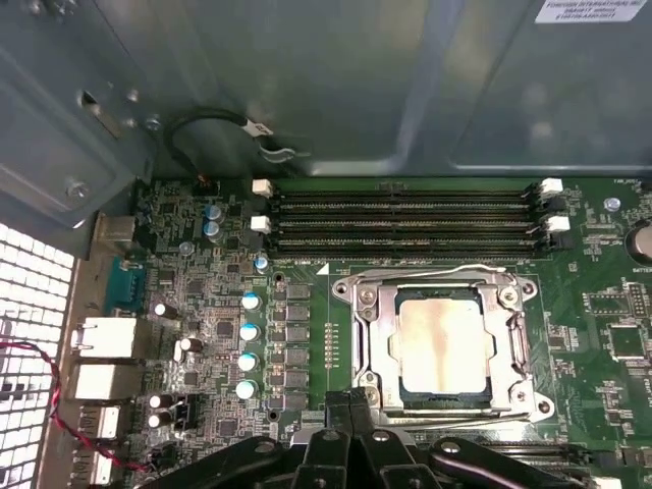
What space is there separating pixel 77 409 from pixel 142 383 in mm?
28

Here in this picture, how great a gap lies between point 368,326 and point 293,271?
0.153ft

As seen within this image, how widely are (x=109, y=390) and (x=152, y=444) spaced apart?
0.036 meters

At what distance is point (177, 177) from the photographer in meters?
0.222

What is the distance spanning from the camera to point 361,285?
0.664 ft

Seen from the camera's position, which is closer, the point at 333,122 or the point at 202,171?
the point at 333,122

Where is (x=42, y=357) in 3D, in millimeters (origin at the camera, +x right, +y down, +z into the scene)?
(-108, 42, 154)

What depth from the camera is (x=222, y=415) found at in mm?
189

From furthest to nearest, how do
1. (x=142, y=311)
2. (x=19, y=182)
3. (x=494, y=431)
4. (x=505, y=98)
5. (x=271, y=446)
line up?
(x=142, y=311) → (x=494, y=431) → (x=505, y=98) → (x=19, y=182) → (x=271, y=446)

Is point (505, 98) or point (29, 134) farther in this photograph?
point (505, 98)

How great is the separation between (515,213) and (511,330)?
0.201 ft

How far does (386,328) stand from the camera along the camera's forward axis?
0.193m

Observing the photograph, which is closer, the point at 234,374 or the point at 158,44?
the point at 158,44

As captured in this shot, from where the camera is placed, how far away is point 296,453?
10.8 centimetres

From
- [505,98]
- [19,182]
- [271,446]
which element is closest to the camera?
[271,446]

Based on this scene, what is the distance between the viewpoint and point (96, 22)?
4.91 inches

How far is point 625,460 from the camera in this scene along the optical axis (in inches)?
7.07

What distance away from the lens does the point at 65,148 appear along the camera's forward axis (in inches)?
5.40

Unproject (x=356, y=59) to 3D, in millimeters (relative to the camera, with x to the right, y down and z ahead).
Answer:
(11, -67, 143)

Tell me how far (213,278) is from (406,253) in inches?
3.95

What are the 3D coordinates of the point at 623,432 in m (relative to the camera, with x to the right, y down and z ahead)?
(0.137, 0.084, 0.183)

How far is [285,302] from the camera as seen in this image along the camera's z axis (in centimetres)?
20.2

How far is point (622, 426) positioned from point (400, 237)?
134 mm
